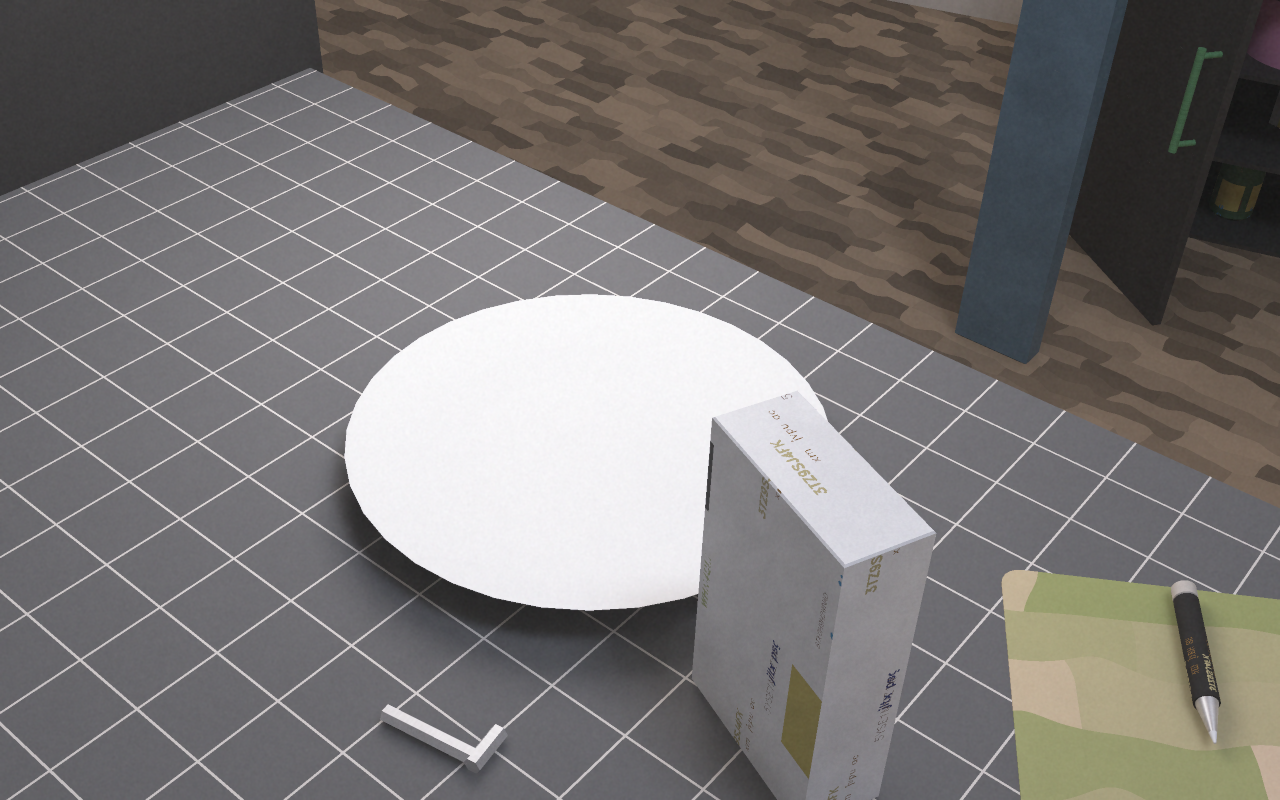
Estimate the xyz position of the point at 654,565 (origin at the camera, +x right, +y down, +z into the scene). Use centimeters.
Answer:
(0.7, 7.9, 67.4)

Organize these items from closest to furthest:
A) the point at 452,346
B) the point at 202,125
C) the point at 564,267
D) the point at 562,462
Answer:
the point at 562,462 < the point at 452,346 < the point at 564,267 < the point at 202,125

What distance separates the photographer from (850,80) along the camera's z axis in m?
2.662

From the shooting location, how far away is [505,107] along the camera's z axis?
2.537 metres

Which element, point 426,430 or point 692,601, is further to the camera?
point 426,430

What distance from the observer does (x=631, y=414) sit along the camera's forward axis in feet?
2.527

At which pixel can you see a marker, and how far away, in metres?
(1197, 654), 0.636 metres

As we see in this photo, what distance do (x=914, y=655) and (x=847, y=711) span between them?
4.85 inches

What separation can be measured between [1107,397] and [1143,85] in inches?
17.83

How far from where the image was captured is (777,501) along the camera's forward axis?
0.507 metres

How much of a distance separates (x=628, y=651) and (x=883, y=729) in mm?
135

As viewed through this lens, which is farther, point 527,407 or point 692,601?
point 527,407

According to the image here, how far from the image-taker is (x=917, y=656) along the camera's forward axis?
25.42 inches

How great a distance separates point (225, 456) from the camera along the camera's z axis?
0.740 m

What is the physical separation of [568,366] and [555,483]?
0.315 feet

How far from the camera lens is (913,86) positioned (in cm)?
265.0

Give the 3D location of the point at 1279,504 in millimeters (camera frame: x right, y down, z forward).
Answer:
(796, 130, 1763)

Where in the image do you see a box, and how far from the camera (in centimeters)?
[805,600], 50.9 centimeters

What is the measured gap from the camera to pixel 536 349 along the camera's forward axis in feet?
2.631
